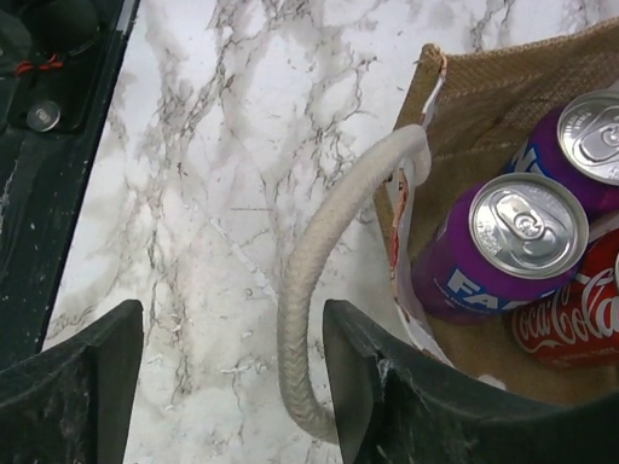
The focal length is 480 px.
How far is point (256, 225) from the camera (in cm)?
36.3
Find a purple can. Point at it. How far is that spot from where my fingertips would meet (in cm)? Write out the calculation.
Where the fingertips would meet: pixel (233, 308), depth: about 14.9 cm
Purple can: pixel (509, 244), depth: about 22.3 cm
Ahead = object depth - fingertip depth = 22.3 - 14.9 = 7.4 cm
Right of the fingertips: about 12.7 cm
Down from the fingertips: about -2.1 cm
Total distance = sqrt(ahead^2 + right^2 + down^2) = sqrt(7.4^2 + 12.7^2 + (-2.1)^2) = 14.8 cm
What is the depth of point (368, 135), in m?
0.38
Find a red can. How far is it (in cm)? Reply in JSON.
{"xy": [584, 325], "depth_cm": 23.2}
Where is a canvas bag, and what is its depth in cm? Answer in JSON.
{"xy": [479, 103], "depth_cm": 25.6}
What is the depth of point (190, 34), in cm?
42.4
